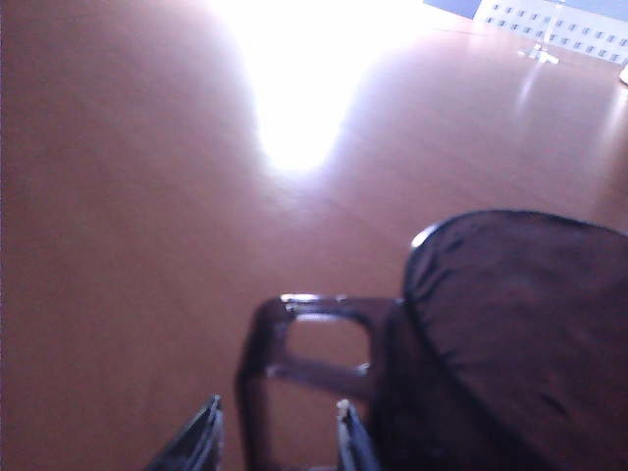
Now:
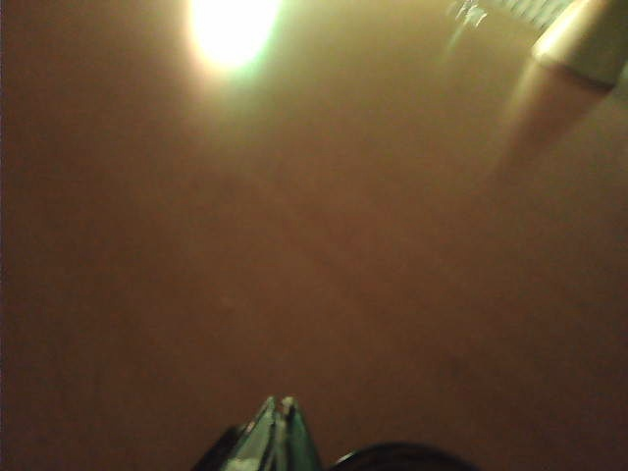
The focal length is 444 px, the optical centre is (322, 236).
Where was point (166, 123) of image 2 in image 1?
[240, 149]
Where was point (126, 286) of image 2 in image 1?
[195, 289]
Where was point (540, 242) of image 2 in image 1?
out of view
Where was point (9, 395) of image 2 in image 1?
[50, 404]
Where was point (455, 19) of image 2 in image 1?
[525, 63]
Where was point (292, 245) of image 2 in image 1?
[383, 251]
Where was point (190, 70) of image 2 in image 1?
[263, 109]
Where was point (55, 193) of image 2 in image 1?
[126, 206]
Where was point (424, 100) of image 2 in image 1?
[509, 124]
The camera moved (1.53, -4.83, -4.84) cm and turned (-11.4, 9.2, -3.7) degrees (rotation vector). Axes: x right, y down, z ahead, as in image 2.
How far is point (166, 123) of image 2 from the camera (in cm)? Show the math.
In image 1: (240, 149)
Lens distortion: small
Corrected for the turn = (240, 149) rotated by (11.4, -9.2, 3.7) degrees = (165, 37)
Disparity in y = 37 - 123 = -86 px
Pixels from centre = 37 - 236 = -199 px
Depth = (focal length × move down - pixels from centre × move ahead) / disparity = (444 × (-4.83) - (-199) × (-4.84)) / (-86) = (-2144.52 - 963.16) / (-86) = -3107.68 / (-86) = 36.1 cm
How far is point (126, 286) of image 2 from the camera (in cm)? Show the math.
In image 1: (195, 289)
Lens distortion: small
Corrected for the turn = (195, 289) rotated by (11.4, -9.2, 3.7) degrees = (113, 190)
Disparity in y = 190 - 286 = -96 px
Pixels from centre = 190 - 236 = -46 px
Depth = (focal length × move down - pixels from centre × move ahead) / disparity = (444 × (-4.83) - (-46) × (-4.84)) / (-96) = (-2144.52 - 222.64) / (-96) = -2367.16 / (-96) = 24.7 cm
